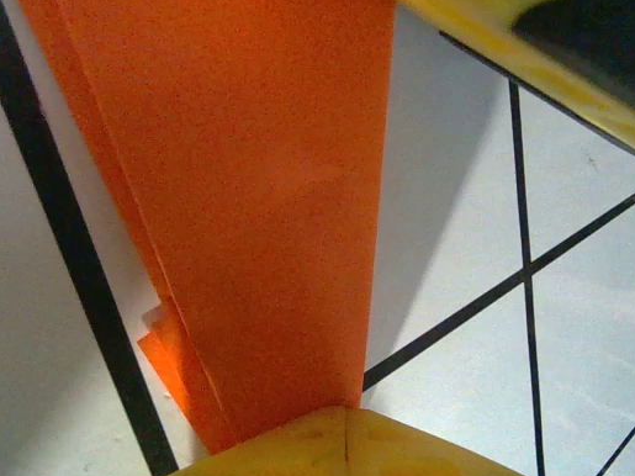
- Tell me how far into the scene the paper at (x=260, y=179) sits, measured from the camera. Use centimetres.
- 7.4 centimetres
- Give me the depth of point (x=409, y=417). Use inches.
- 4.2 inches
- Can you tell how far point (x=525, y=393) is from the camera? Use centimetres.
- 13.7 centimetres
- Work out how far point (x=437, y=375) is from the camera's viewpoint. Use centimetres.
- 11.1 centimetres
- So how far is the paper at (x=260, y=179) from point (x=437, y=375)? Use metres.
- 0.066 metres
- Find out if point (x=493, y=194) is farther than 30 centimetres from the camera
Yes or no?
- No
